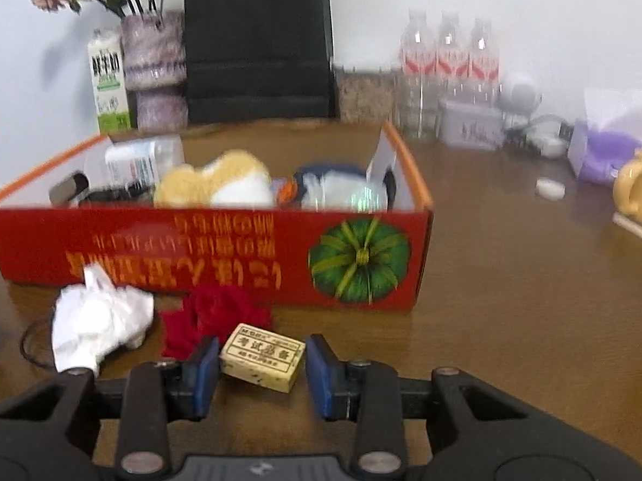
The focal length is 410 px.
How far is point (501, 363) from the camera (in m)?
0.196
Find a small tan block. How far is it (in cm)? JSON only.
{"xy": [263, 358], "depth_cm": 14.5}
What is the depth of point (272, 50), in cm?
62.1
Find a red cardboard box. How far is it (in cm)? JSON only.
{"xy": [303, 257], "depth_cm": 23.4}
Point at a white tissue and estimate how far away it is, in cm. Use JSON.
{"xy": [97, 318], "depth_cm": 21.6}
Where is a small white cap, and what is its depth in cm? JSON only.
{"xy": [550, 188], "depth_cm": 39.7}
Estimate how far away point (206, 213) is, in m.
0.229
